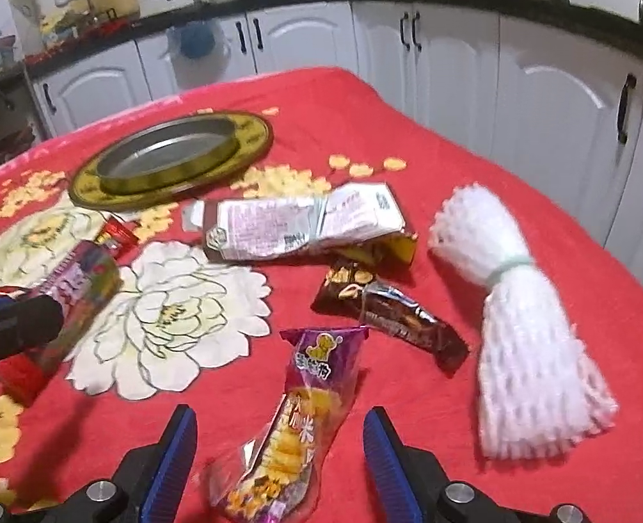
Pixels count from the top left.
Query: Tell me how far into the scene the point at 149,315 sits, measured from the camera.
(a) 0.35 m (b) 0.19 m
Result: b
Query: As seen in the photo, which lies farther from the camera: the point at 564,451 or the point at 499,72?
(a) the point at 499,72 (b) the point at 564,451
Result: a
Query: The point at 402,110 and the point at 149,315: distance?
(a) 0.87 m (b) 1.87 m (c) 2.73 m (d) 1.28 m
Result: d
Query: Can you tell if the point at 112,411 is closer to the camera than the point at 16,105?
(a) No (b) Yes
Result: b
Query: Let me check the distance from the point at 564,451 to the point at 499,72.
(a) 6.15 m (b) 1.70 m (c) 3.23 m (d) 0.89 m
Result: d
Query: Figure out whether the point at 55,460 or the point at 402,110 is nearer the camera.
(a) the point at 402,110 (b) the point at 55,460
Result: b
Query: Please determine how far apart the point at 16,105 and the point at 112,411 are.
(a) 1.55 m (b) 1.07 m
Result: a
